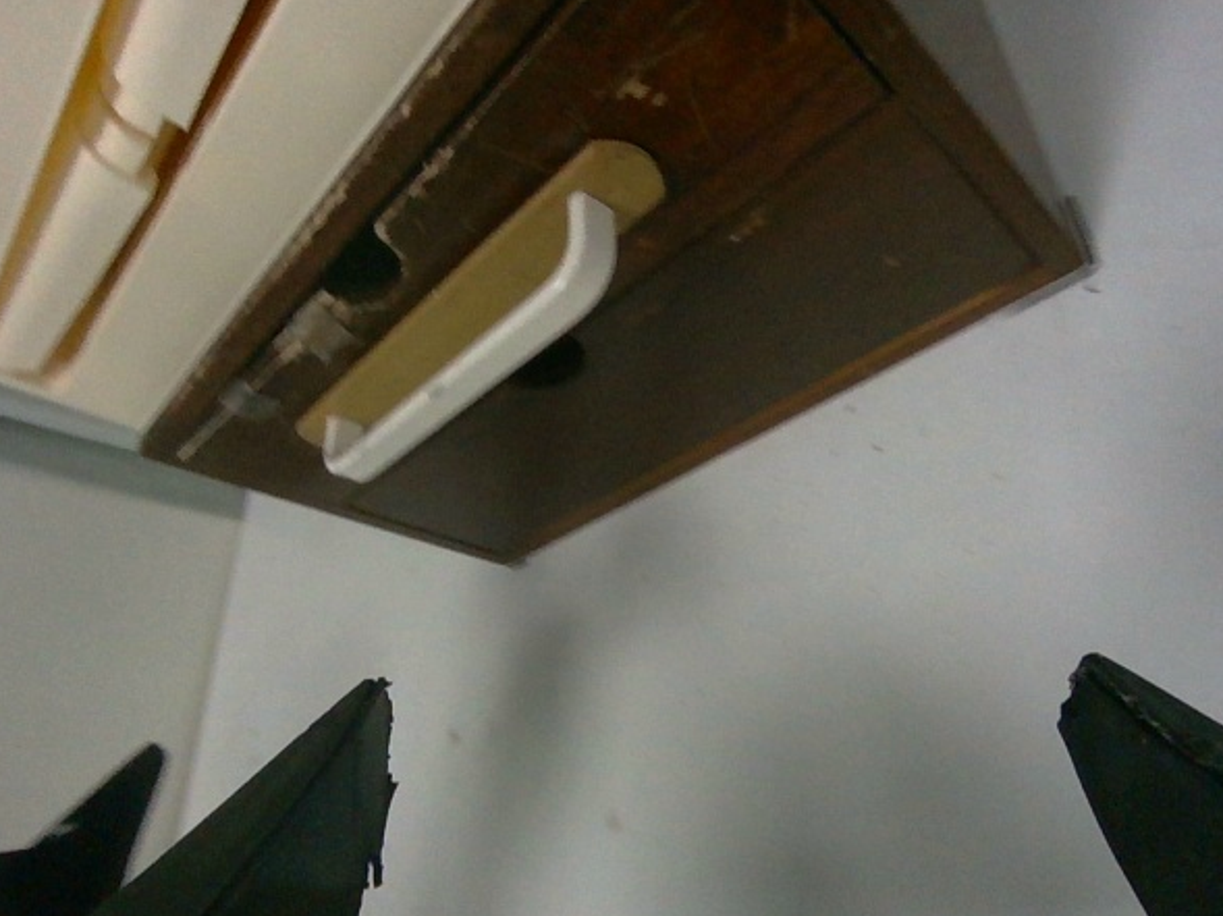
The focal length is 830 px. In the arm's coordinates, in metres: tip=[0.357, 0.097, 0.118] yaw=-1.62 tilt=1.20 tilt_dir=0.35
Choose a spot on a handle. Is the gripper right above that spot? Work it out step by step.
Handle: pixel (360, 453)
Spot straight below the gripper: (1181, 846)
Error right in the picture ≈ -0.199 m
Error up in the picture ≈ 0.140 m
Picture right, in the arm's axes = (cos(yaw), sin(yaw)) = (cos(-1.62), sin(-1.62)) = (-0.049, -0.999)
Picture up, in the arm's axes = (-sin(yaw), cos(yaw)) = (0.999, -0.049)
Move = error right * picture right + error up * picture up = -0.199 * (-0.049, -0.999) + 0.140 * (0.999, -0.049) = (0.150, 0.192) m
Target = tip + move = (0.357, 0.097) + (0.150, 0.192) = (0.507, 0.289) m
Distance to move = sqrt(0.150^2 + 0.192^2) = 0.244 m
Lined up (within 0.02 m)? 0.244 >= 0.02, so no
